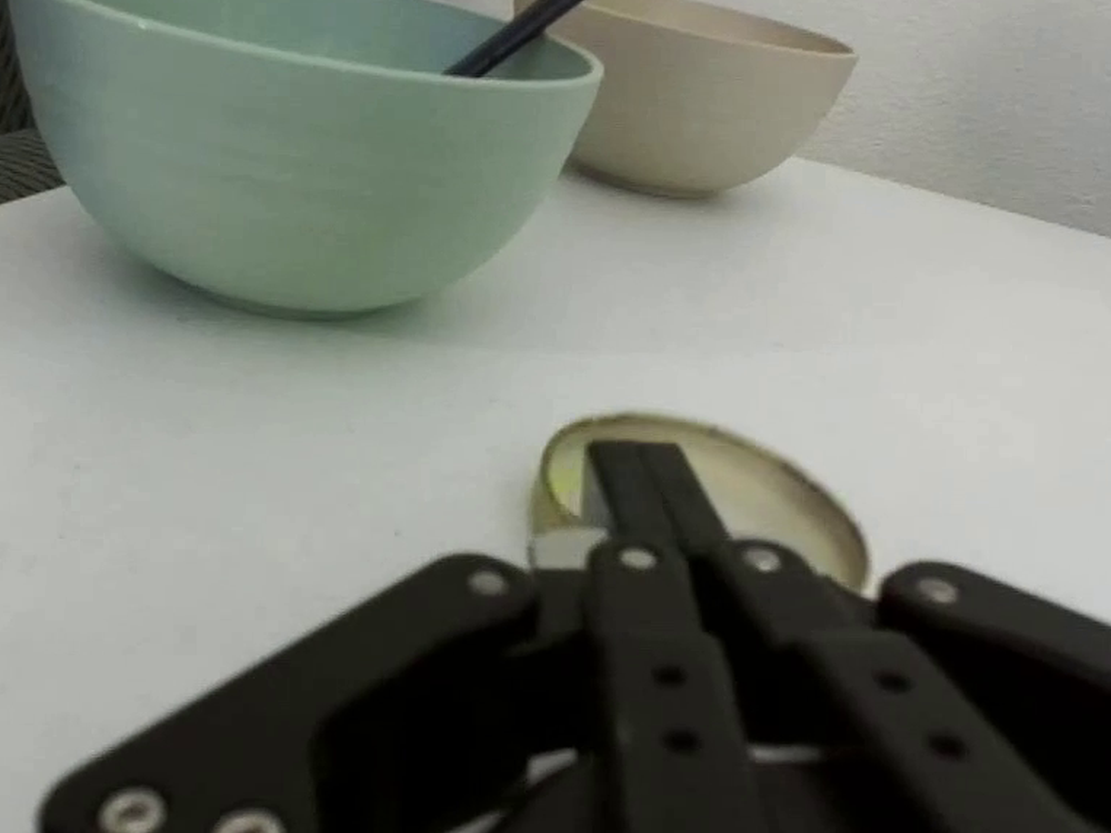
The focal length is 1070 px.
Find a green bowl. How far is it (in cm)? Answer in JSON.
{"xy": [313, 174], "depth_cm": 22.0}
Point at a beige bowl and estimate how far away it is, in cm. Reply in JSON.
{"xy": [721, 83], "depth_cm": 40.7}
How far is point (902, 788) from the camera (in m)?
0.09
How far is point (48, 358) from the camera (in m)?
0.23
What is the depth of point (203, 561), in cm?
18.2
